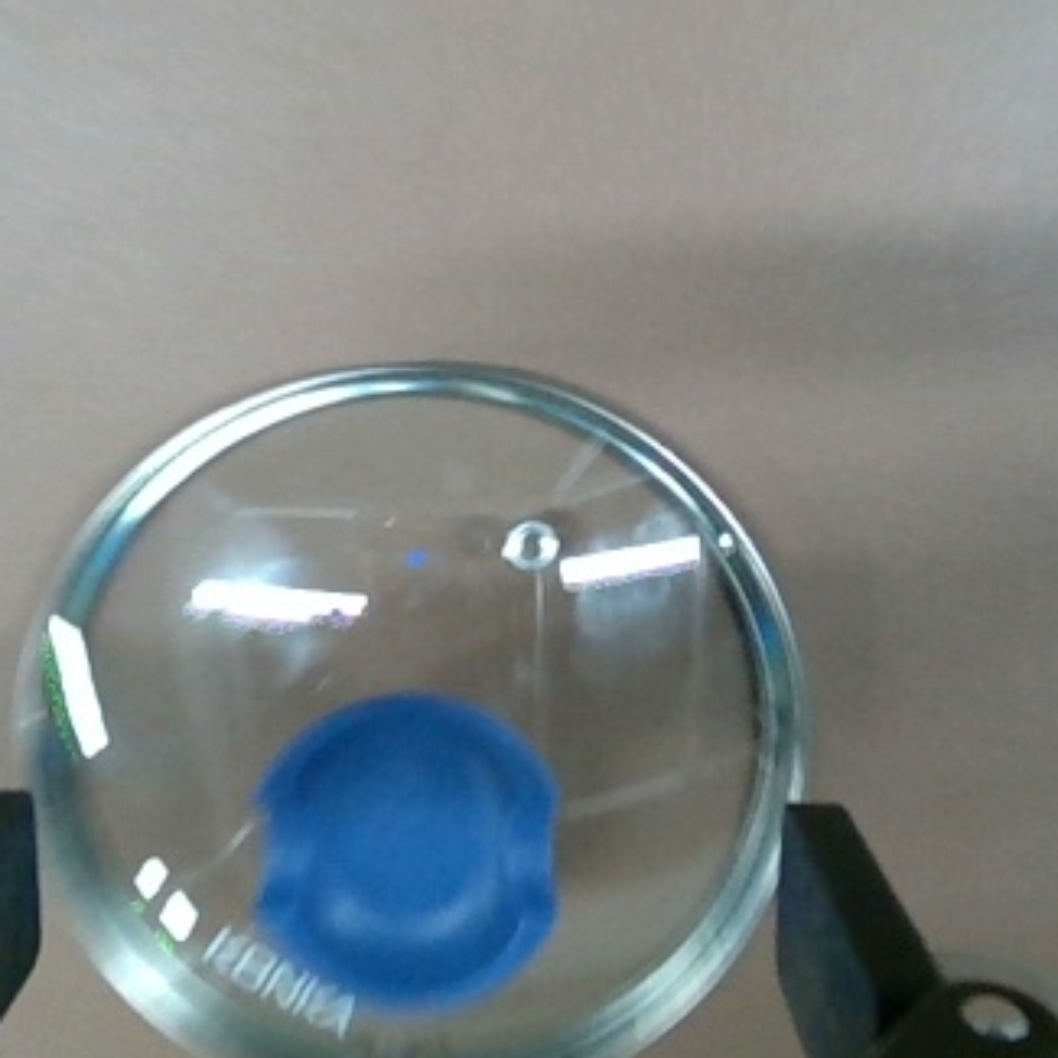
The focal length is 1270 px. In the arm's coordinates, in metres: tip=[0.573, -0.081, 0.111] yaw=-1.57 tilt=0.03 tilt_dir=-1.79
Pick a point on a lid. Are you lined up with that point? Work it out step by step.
Lid: pixel (408, 698)
Where the gripper would land: (420, 705)
Offset right in the image ≈ -0.003 m
Offset up in the image ≈ 0.000 m
Image right, in the arm's axes = (cos(yaw), sin(yaw)) = (cos(-1.57), sin(-1.57)) = (0.001, -1.000)
Image up, in the arm's axes = (-sin(yaw), cos(yaw)) = (1.000, 0.001)
Move = offset right × image right + offset up × image up = -0.003 × (0.001, -1.000) + 0.000 × (1.000, 0.001) = (0.000, 0.003) m
New position = tip + move = (0.573, -0.081) + (0.000, 0.003) = (0.573, -0.078) m
Distance to move = √(0.000² + 0.003²) = 0.003 m
Lined up (within 0.02 m)? 0.003 < 0.02, so yes
